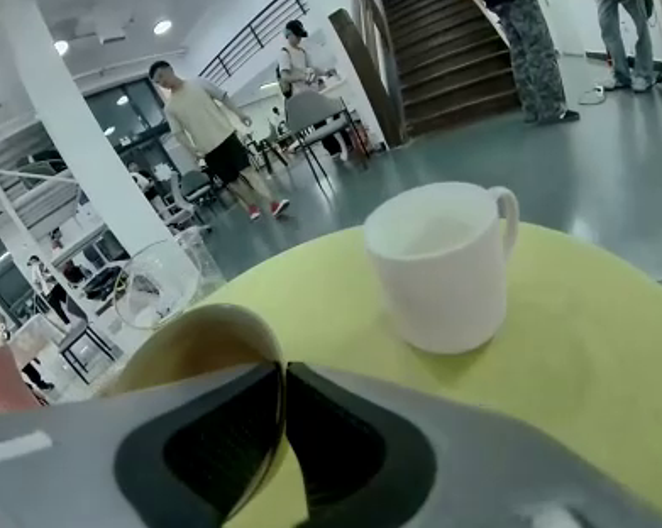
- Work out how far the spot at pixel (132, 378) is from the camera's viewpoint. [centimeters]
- 12.0 centimeters or so.
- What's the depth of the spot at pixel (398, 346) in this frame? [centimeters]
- Its depth is about 20.4 centimeters.
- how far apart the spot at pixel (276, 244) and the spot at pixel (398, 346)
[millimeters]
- The distance is about 1648 millimeters.
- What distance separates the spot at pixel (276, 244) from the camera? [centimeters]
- The spot at pixel (276, 244) sits about 178.0 centimeters away.
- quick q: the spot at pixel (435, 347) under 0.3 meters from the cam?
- yep
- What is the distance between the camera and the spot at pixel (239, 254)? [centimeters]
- I'd say 194.2 centimeters.
